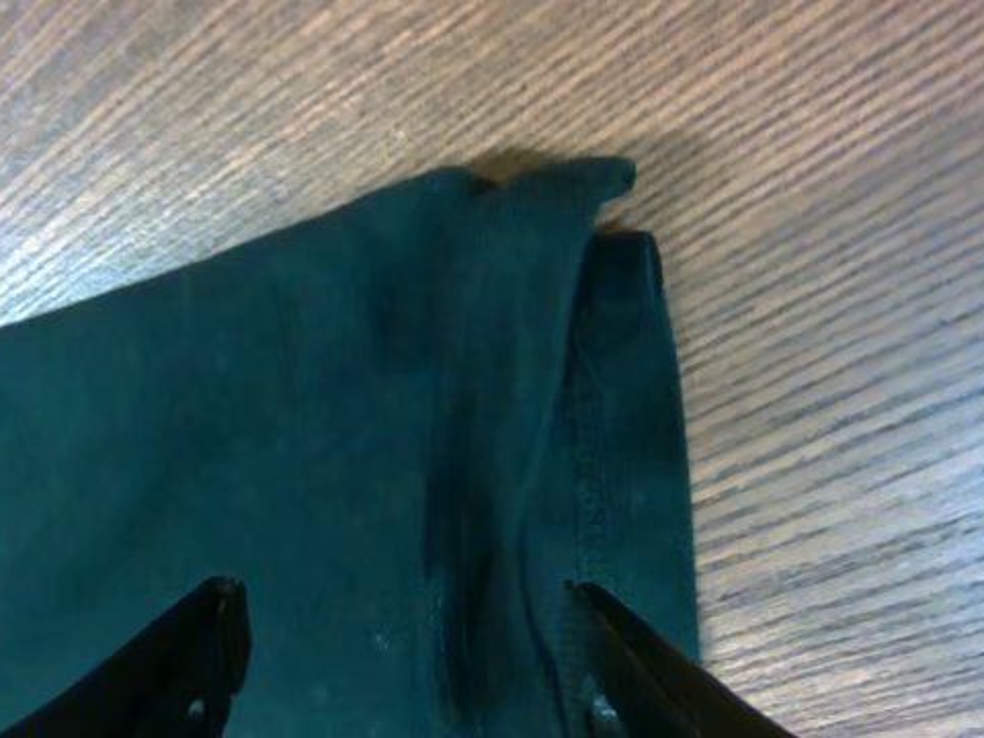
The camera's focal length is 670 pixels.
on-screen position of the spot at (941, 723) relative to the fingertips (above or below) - Below.
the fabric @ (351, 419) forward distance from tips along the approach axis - 0.044 metres.
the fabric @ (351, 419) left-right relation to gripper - Left.
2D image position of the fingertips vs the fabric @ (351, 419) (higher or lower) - Lower.
